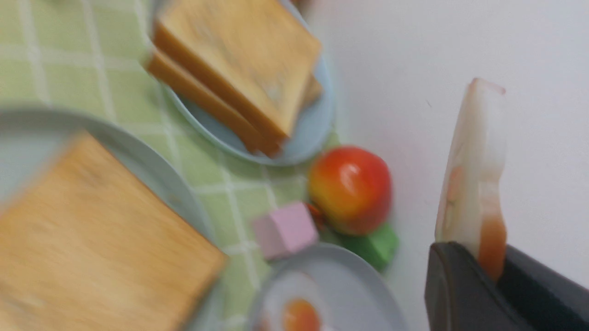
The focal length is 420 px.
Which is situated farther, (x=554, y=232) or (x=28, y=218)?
(x=554, y=232)

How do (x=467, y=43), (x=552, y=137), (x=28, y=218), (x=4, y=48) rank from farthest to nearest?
(x=467, y=43)
(x=552, y=137)
(x=4, y=48)
(x=28, y=218)

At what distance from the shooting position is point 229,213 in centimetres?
34.5

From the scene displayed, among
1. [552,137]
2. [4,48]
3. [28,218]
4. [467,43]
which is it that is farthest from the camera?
[467,43]

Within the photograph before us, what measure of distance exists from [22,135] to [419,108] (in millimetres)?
307

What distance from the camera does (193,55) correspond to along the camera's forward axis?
0.277m

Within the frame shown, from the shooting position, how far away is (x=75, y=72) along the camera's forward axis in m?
0.295

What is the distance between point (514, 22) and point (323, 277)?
26.1 centimetres

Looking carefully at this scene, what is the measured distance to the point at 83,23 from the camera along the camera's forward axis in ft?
1.012

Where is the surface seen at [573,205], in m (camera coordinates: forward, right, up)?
(0.304, 0.196, -0.024)

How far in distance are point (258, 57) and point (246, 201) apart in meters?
0.121

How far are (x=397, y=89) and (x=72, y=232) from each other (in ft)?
0.968

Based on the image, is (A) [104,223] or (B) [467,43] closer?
(A) [104,223]

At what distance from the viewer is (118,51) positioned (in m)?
0.321

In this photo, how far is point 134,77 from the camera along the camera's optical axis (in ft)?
1.064

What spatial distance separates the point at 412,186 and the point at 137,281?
26.0 cm

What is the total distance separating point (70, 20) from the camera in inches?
11.91

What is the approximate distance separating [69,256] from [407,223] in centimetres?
29.3

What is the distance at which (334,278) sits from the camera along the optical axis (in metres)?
0.391

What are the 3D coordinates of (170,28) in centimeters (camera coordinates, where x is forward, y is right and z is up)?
(27.0, -8.5, 9.3)

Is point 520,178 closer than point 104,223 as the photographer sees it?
No

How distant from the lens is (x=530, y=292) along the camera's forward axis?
0.280ft

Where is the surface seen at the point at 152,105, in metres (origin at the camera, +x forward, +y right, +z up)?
(0.327, -0.118, 0.053)
